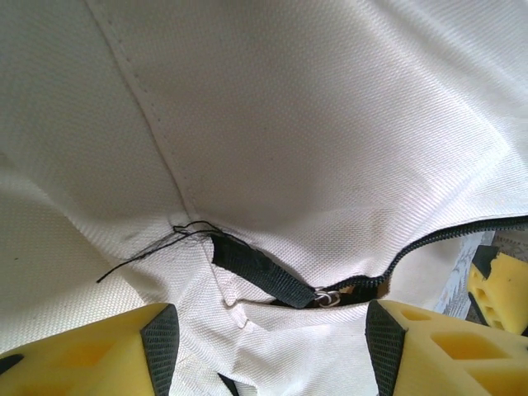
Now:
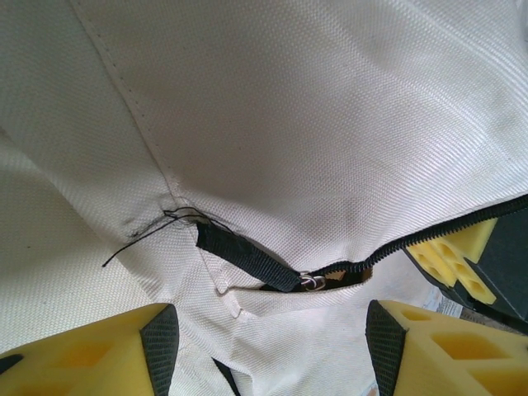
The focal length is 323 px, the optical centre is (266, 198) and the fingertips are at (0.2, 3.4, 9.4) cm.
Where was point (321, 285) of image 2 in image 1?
[335, 301]
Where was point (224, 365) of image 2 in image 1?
[228, 377]
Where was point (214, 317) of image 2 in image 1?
[218, 327]
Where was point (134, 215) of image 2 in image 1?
[138, 230]
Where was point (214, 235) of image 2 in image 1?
[230, 250]
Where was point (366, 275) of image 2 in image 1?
[382, 289]
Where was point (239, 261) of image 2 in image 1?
[255, 278]
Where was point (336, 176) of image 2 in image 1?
[369, 185]
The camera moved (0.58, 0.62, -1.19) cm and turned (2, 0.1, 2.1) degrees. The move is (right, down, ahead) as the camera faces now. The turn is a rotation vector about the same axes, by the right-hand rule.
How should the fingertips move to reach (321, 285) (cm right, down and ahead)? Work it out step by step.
In image 1: (335, 301)
Lens distortion: small
Without the rotation = (335, 301) rotated by (-2, -0.1, -2.1) degrees = (339, 311)
Parallax in y = 311 - 285 = 26 px
Pixels from centre = 311 - 198 = 113 px
Depth = (focal length · move down - pixels from centre · move ahead) / parallax = (323 · 0.62 - 113 · (-1.19)) / 26 = (200.26 - (-134.47)) / 26 = 334.73 / 26 = 12.9 cm
Right of the camera = (x - centre x) · depth / focal length = (321 - 266) · 12.9 / 323 = 2.2 cm
Down from the camera = (y - centre y) · depth / focal length = (285 - 198) · 12.9 / 323 = 3.5 cm
From the fingertips = (right, down, depth) - fingertips = (2.2, 3.5, 12.9) - (0.2, 3.4, 9.4) = (2.0, 0.1, 3.5) cm
Between the fingers? no
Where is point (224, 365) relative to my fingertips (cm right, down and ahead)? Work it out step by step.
In image 1: (228, 377)
Lens distortion: small
Without the rotation = (228, 377) rotated by (-2, -0.1, -2.1) degrees = (234, 393)
Parallax in y = 393 - 365 = 28 px
Pixels from centre = 393 - 198 = 195 px
Depth = (focal length · move down - pixels from centre · move ahead) / parallax = (323 · 0.62 - 195 · (-1.19)) / 28 = (200.26 - (-232.05)) / 28 = 432.31 / 28 = 15.4 cm
Right of the camera = (x - centre x) · depth / focal length = (224 - 266) · 15.4 / 323 = -2.0 cm
Down from the camera = (y - centre y) · depth / focal length = (365 - 198) · 15.4 / 323 = 8.0 cm
From the fingertips = (right, down, depth) - fingertips = (-2.0, 8.0, 15.4) - (0.2, 3.4, 9.4) = (-2.2, 4.6, 6.0) cm
Between the fingers? no
